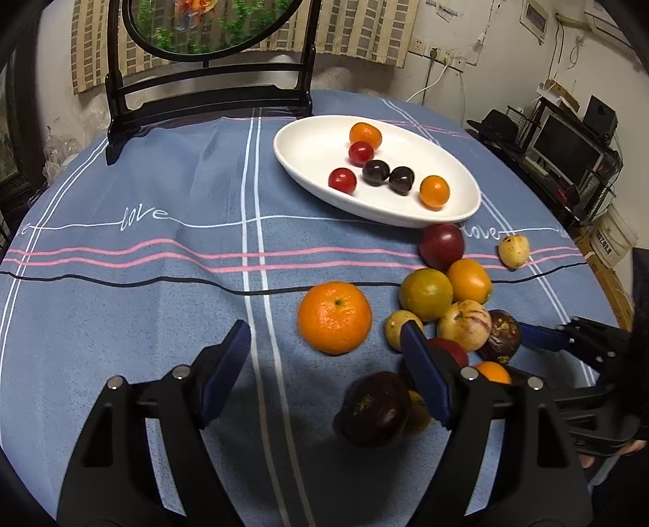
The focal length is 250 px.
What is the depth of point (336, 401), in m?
0.127
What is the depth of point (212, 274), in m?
0.167
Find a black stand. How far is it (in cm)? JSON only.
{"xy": [211, 93], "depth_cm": 32.0}
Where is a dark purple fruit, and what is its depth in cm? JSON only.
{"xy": [375, 410], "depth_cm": 9.8}
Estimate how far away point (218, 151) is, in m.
0.281
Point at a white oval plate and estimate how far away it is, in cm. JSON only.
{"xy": [308, 162], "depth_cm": 27.6}
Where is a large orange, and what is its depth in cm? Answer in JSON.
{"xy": [335, 317], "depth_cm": 13.3}
